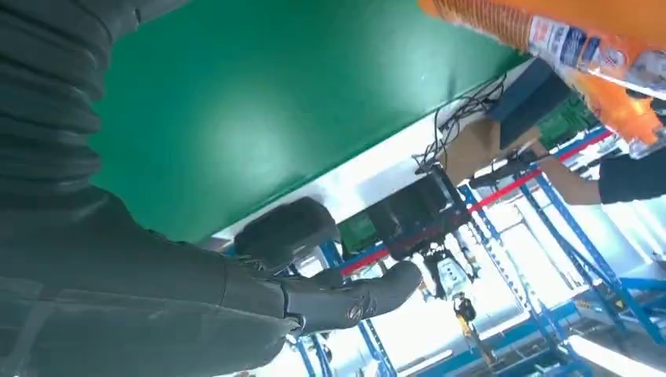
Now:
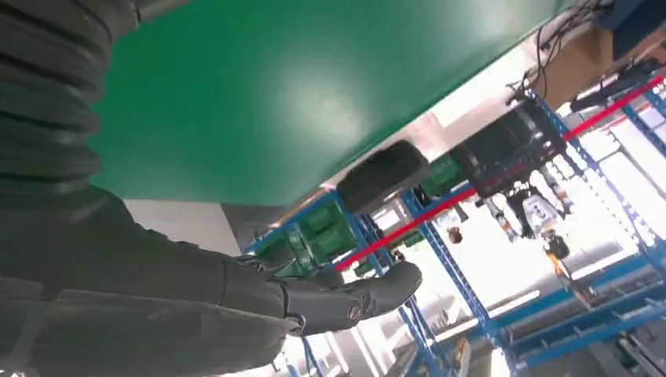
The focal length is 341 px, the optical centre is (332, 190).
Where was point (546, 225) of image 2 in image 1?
[456, 287]
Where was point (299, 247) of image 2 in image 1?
hidden
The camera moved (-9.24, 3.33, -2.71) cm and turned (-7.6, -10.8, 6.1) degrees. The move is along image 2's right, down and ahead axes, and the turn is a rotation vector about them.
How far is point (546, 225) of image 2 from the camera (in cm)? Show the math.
Match in image 1: (456, 287)
Lens distortion: small
Without the rotation = (456, 287) rotated by (7.6, 10.8, -6.1) degrees = (539, 228)
Disparity in x = 539 - 546 = -7 px, too small to triangulate
Estimated depth ≈ 304.6 cm
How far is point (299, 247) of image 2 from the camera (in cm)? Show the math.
Match in image 1: hidden, so can't triangulate
Estimated depth ≈ 305.8 cm
